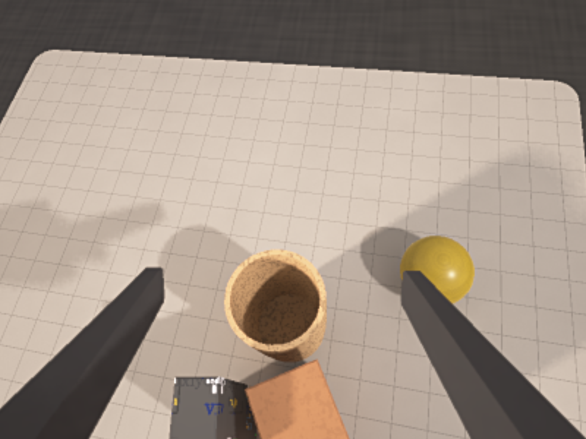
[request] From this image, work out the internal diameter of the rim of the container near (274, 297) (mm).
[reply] roughly 41 mm
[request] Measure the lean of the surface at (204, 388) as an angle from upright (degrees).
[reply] roughly 90 degrees
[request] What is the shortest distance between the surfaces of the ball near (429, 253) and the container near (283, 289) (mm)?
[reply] roughly 47 mm
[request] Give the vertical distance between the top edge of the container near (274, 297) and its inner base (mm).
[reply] roughly 70 mm
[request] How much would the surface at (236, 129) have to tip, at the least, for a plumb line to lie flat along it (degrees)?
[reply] roughly 90 degrees
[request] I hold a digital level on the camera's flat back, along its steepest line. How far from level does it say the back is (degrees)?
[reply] roughly 24 degrees
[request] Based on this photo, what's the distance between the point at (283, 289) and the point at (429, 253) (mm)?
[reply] roughly 86 mm
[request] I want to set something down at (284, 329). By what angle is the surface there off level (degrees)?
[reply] roughly 0 degrees
